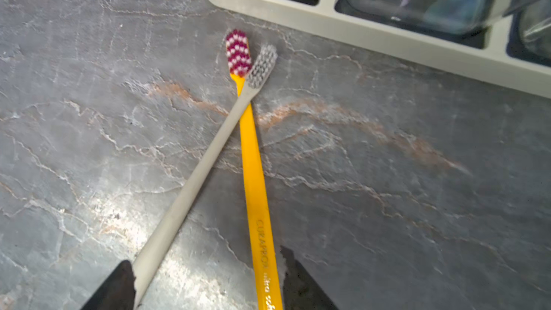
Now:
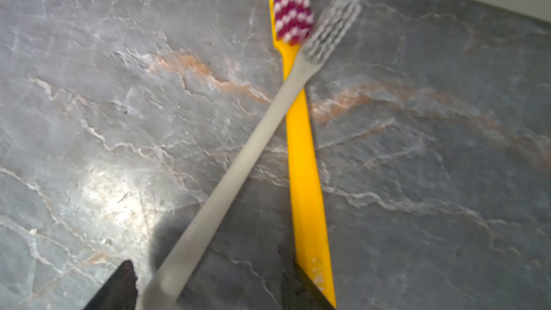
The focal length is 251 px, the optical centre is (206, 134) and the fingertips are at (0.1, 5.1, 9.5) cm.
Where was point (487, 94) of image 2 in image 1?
[372, 107]
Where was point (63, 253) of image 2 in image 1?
[84, 226]
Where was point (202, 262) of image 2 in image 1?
[181, 230]
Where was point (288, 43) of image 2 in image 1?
[238, 76]
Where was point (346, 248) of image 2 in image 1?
[284, 217]
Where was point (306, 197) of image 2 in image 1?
[253, 182]
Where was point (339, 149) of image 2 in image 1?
[277, 146]
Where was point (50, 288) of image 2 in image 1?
[72, 253]
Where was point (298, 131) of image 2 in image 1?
[247, 134]
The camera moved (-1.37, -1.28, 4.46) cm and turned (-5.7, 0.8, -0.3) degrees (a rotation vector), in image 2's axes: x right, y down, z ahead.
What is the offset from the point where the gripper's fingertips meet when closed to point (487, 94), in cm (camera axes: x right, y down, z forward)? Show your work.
In image 1: (372, 107)
Lens distortion: small
With the camera's turn undone = (372, 107) rotated by (5.7, -0.8, 0.3) degrees = (370, 83)
Shift in x = 370 − 487 = -117 px
Pixels from centre = 370 − 206 = 164 px
Depth = (focal length × move right − pixels from centre × move ahead) ÷ shift = (251 × (-1.37) − 164 × 4.46) ÷ (-117) = (-343.87 − 731.44) ÷ (-117) = -1075.31 ÷ (-117) = 9.2 cm
Right of the camera = (x − centre x) × depth ÷ focal length = (487 − 206) × 9.2 ÷ 251 = 10.3 cm
Down from the camera = (y − centre y) × depth ÷ focal length = (94 − 134) × 9.2 ÷ 251 = -1.5 cm
From the fingertips = (right, down, depth) − fingertips = (10.3, -1.5, 9.2) − (0.1, 5.1, 9.5) = (10.2, -6.6, -0.3) cm
If I closed now, would that point be between the fingertips? no
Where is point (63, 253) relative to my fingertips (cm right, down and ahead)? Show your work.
In image 1: (84, 226)
Lens distortion: small
With the camera's turn undone = (84, 226) rotated by (5.7, -0.8, 0.3) degrees = (83, 198)
Shift in y = 198 − 253 = -55 px
Pixels from centre = 198 − 134 = 64 px
Depth = (focal length × move down − pixels from centre × move ahead) ÷ shift = (251 × (-1.28) − 64 × 4.46) ÷ (-55) = (-321.28 − 285.44) ÷ (-55) = -606.72 ÷ (-55) = 11.0 cm
Right of the camera ≈ -6.3 cm
Down from the camera ≈ 4.9 cm
From the fingertips = (right, down, depth) − fingertips = (-6.3, 4.9, 11.0) − (0.1, 5.1, 9.5) = (-6.4, -0.2, 1.5) cm
If I closed now, would that point be between the fingertips? no
